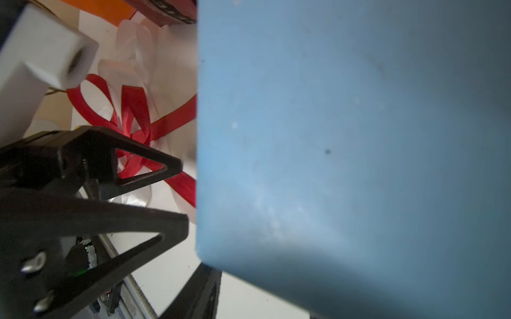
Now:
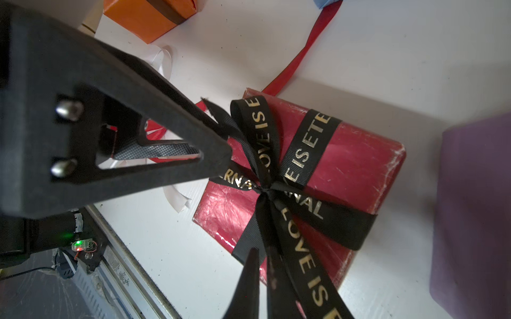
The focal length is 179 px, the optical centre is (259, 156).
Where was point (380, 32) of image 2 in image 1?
out of view
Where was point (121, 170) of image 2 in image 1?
moved
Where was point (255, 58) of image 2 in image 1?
out of view
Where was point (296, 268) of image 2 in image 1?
moved
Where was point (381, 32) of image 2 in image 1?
out of view
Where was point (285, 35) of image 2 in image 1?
out of view
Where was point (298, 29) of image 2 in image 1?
out of view
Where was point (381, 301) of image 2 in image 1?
out of view
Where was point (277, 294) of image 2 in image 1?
on the gripper
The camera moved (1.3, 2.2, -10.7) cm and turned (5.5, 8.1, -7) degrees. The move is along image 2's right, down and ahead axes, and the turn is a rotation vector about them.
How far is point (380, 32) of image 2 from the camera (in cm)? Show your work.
In image 1: out of view, so can't triangulate
Estimated depth: about 19.7 cm
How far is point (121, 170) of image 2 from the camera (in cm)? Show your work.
In image 1: it moved, so can't triangulate
Estimated depth: about 7.7 cm
